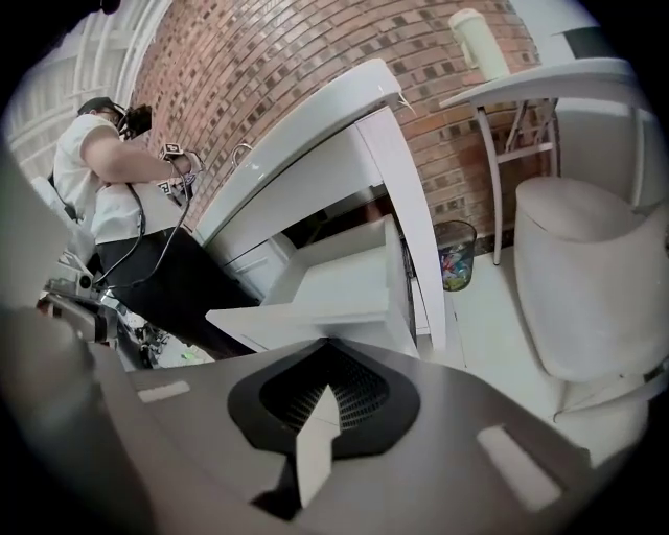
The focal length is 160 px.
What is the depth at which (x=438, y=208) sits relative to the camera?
2.198 ft

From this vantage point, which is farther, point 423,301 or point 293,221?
point 423,301

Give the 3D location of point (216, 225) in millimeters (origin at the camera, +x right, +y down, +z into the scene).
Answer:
(-290, -93, 329)

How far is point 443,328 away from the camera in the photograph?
0.418 m

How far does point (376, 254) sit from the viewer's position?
318 millimetres

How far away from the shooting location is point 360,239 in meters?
0.333

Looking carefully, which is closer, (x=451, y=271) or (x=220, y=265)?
(x=220, y=265)

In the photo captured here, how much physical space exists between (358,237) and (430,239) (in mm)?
143

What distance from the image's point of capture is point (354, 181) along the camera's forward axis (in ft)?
0.758

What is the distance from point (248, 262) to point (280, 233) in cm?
15.7

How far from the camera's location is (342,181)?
23.6 cm

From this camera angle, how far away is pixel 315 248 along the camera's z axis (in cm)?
38.0

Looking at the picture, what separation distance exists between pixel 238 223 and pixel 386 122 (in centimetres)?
37.2

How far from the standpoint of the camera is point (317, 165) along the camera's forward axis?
228 mm

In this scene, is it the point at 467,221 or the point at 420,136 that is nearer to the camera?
the point at 420,136

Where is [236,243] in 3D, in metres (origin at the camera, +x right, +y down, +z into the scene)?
(-0.280, -0.054, 0.406)

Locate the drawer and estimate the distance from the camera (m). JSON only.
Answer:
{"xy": [336, 281], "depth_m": 0.317}

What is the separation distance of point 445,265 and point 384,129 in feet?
2.246
